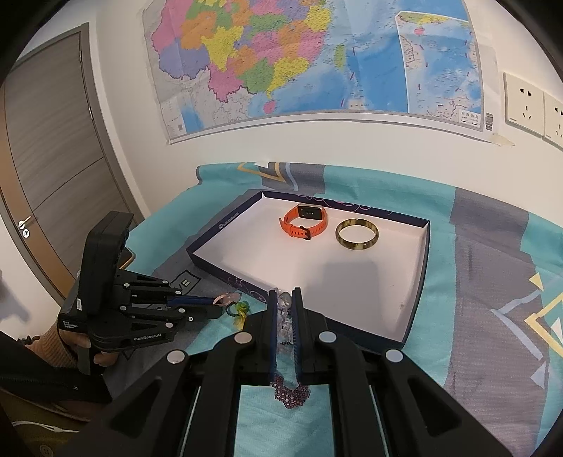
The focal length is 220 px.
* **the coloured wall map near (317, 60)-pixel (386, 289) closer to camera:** Pixel (386, 289)
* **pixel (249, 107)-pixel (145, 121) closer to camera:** Pixel (249, 107)
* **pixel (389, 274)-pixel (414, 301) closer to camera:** Pixel (414, 301)
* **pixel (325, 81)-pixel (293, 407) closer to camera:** Pixel (293, 407)
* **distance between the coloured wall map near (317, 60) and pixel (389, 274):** 371 mm
